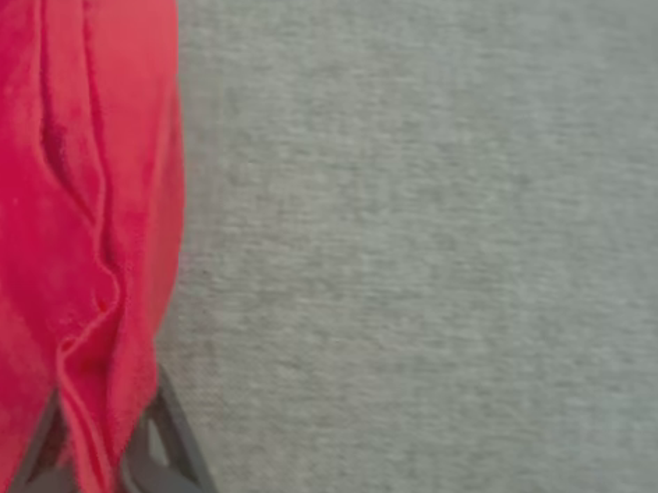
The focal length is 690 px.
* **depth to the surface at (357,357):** 4.9 inches
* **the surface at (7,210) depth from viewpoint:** 4.3 inches
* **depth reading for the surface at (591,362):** 5.5 inches
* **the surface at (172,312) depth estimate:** 4.5 inches
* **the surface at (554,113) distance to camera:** 6.3 inches
